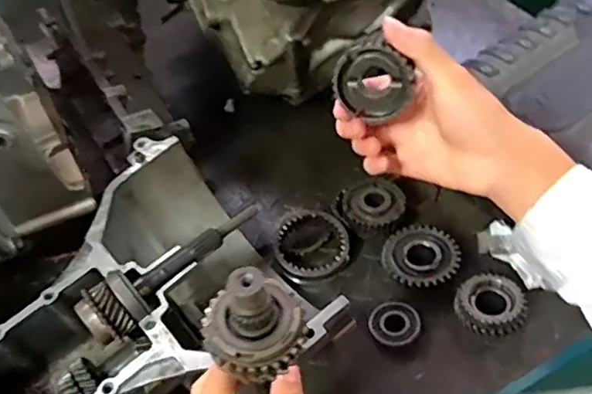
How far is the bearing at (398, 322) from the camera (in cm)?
58.4
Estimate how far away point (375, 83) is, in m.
0.398
